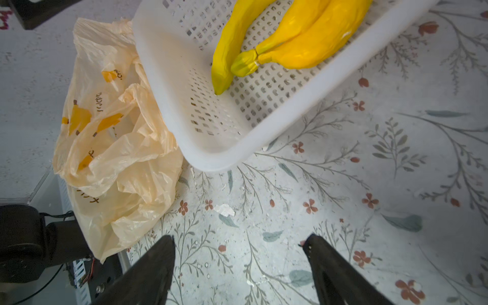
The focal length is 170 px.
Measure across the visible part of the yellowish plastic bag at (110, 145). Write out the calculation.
True size ≈ 29.2 cm
Edge pixels: (76, 56), (145, 233)
Size in pixels = √((145 − 76)² + (233 − 56)²) = 190 px
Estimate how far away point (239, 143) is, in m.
0.120
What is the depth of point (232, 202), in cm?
22.5
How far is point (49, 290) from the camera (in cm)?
35.7
